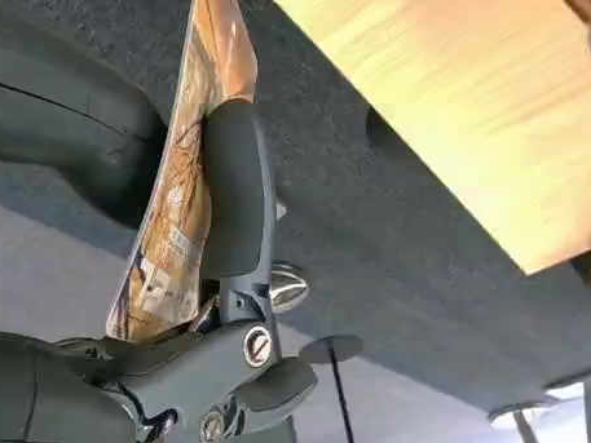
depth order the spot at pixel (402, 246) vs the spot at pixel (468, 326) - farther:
The spot at pixel (468, 326).
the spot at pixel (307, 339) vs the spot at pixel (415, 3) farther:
The spot at pixel (307, 339).
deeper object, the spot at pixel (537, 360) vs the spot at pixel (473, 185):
The spot at pixel (537, 360).
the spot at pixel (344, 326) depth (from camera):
8ft.
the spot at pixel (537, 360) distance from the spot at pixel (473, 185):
10ft.
